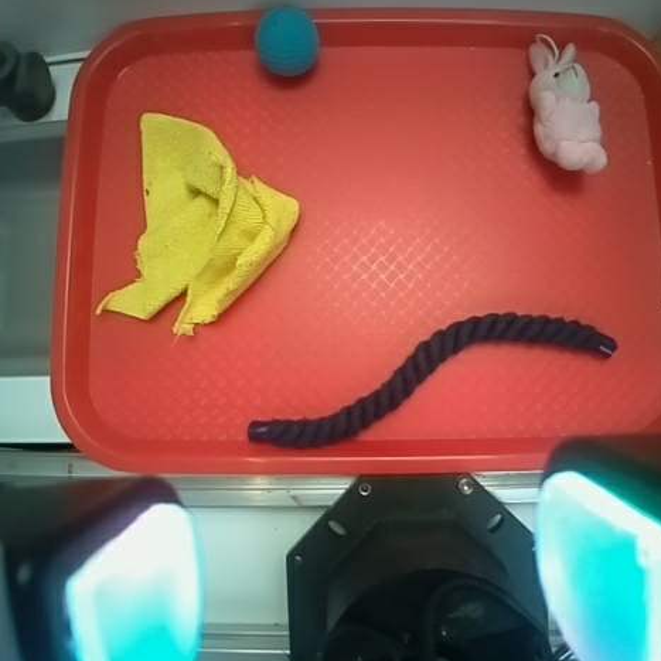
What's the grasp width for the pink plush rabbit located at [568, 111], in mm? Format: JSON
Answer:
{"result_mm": 37}
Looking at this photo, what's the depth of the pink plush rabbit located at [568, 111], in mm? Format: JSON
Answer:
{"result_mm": 272}
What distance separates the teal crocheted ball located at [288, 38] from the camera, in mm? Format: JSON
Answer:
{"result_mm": 277}
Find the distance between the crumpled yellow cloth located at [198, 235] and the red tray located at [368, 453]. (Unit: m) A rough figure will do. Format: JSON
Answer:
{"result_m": 0.17}
